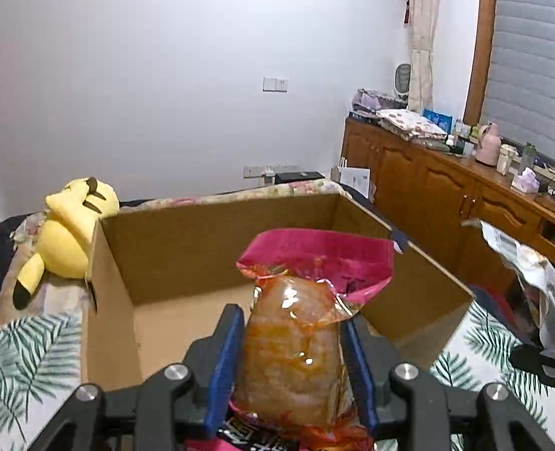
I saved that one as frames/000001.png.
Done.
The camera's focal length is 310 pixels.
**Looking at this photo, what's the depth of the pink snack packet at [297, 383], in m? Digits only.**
0.085

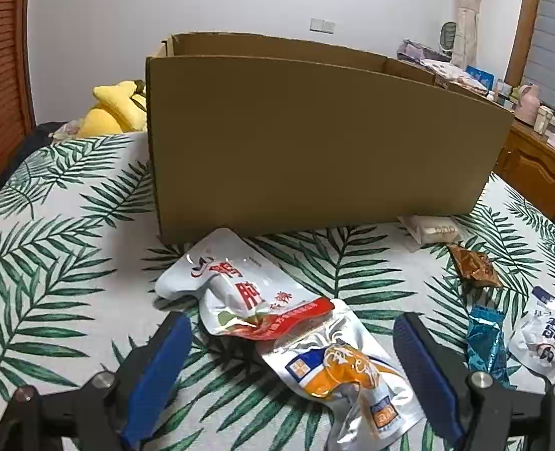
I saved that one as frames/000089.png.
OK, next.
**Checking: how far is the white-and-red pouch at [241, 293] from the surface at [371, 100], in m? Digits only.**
0.136

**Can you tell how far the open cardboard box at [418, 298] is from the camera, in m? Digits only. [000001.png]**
0.295

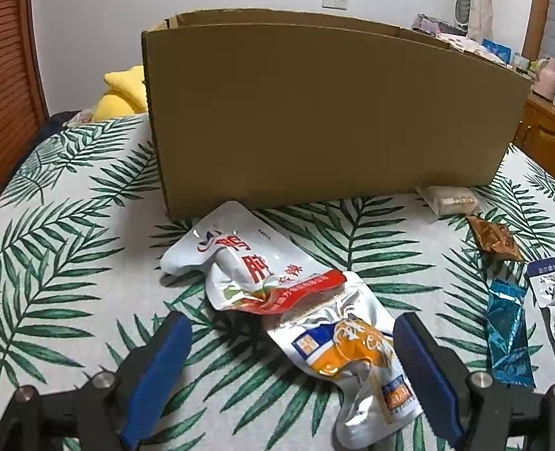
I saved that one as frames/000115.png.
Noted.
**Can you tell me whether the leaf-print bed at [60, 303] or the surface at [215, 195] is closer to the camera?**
leaf-print bed at [60, 303]

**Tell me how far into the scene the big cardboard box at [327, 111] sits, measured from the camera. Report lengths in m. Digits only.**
0.173

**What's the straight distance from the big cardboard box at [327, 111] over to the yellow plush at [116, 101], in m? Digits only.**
0.766

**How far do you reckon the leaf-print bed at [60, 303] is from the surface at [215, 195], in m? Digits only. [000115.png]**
0.120

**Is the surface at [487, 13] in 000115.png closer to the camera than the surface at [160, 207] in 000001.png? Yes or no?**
No

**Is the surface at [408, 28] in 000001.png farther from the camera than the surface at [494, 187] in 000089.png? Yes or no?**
Yes

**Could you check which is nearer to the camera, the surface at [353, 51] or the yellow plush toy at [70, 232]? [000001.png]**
yellow plush toy at [70, 232]

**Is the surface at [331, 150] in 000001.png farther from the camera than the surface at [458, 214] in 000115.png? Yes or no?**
Yes

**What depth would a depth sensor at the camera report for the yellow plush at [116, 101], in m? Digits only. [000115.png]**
0.712

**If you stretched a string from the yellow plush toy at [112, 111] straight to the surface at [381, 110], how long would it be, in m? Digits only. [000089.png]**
0.789

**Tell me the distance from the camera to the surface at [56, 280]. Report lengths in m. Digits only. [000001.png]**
0.693

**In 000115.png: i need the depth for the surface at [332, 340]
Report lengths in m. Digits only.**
0.128

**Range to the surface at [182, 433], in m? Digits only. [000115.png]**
0.103

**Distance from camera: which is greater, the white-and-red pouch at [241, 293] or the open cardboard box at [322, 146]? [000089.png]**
open cardboard box

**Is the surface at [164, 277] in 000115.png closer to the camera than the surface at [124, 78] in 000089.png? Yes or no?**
Yes

